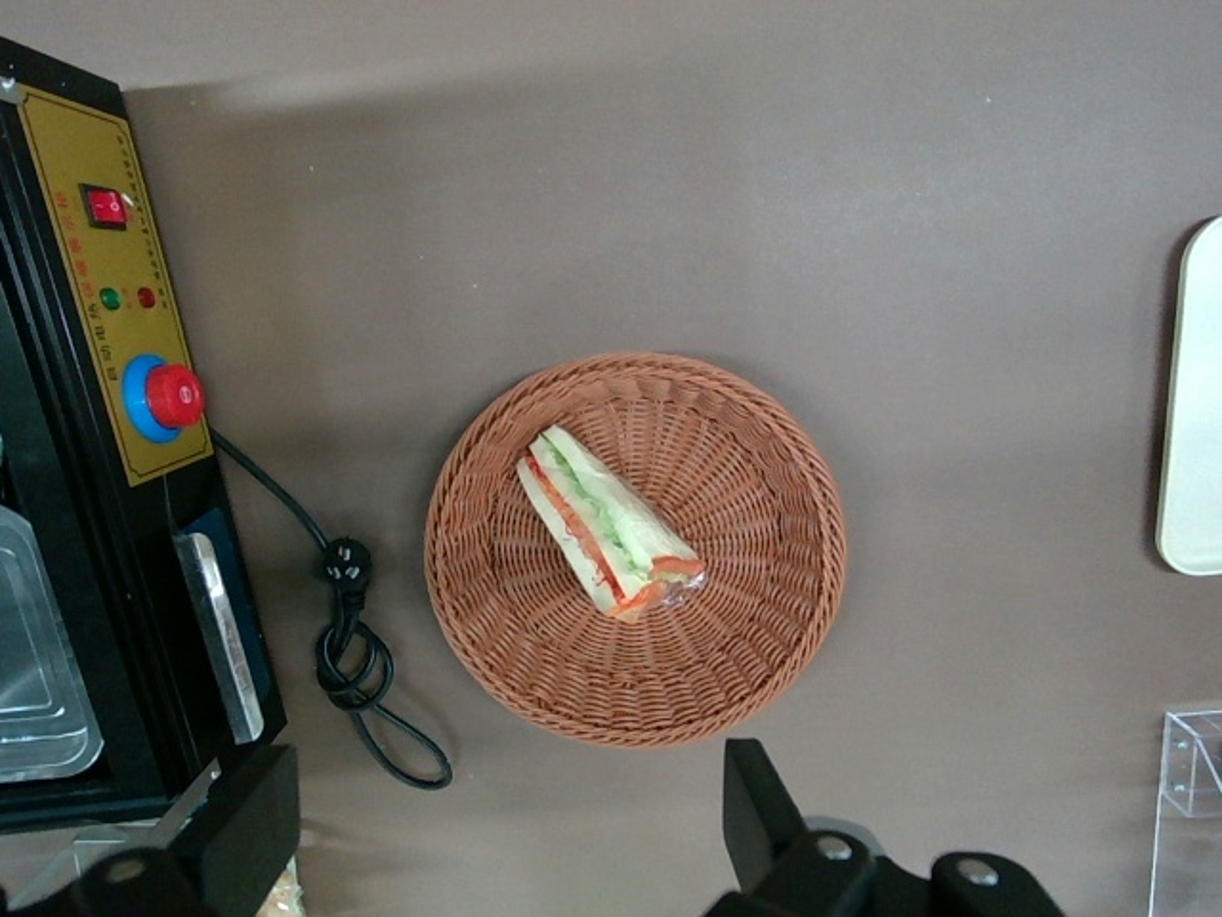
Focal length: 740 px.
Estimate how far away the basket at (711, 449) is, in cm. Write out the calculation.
Physical span ≈ 29.6 cm
Edges: (426, 550), (844, 550)
Apparent span = 844 − 426 = 418 px
Distance = focal length × physical span / apparent span = 740 × 29.6 / 418 = 52.4 cm
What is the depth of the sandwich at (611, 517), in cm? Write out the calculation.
Physical span ≈ 6.4 cm
Edges: (568, 561), (635, 494)
Apparent span = √((635 − 568)² + (561 − 494)²) = 95 px
Distance = focal length × physical span / apparent span = 740 × 6.4 / 95 = 49.9 cm
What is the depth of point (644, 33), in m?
0.499
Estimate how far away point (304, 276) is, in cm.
53.4
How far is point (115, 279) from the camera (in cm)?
45.0
